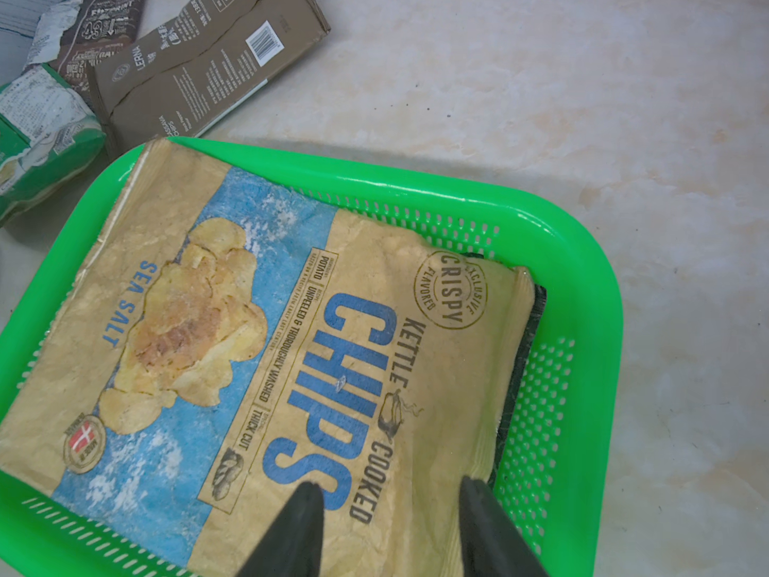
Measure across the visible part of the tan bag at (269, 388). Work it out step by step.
Real size ≈ 27.6 cm
Opposite edges: (59, 312), (490, 468)
Size in the image = √((490 - 59)² + (468 - 312)²) = 458 px
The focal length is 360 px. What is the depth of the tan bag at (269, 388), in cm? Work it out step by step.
Distance from the camera = focal length × real size / size in the image = 360 × 27.6 / 458 = 21.7 cm
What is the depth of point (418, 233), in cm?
22.8
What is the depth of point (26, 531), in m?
0.205
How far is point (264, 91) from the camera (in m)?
0.403
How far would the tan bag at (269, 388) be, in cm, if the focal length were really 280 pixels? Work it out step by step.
Distance from the camera = focal length × real size / size in the image = 280 × 27.6 / 458 = 16.9 cm
